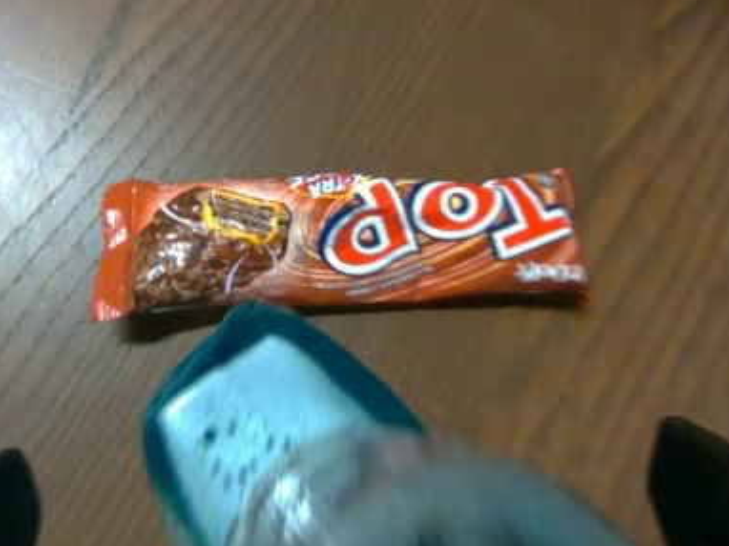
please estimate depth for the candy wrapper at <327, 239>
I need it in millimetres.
I'd estimate 207 millimetres.
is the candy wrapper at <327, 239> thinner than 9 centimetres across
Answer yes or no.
yes
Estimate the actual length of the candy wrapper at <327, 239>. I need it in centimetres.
It's about 16.1 centimetres long.
